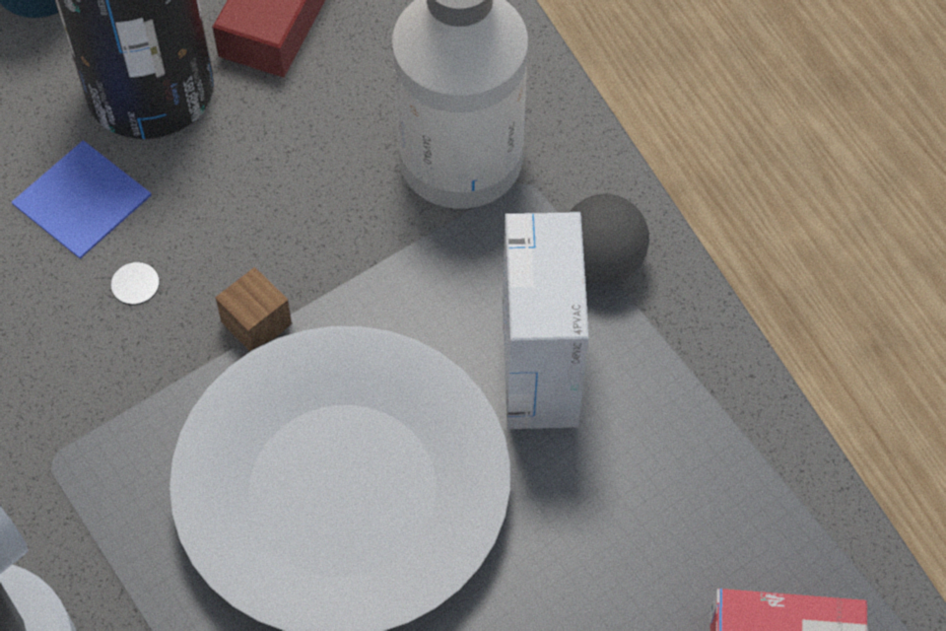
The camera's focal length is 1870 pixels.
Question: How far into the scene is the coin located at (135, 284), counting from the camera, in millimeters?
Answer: 906 millimetres.

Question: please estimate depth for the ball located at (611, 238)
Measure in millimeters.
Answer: 874 millimetres.

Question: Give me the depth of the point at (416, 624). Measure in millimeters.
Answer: 823 millimetres.

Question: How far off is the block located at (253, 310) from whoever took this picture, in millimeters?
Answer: 872 millimetres.

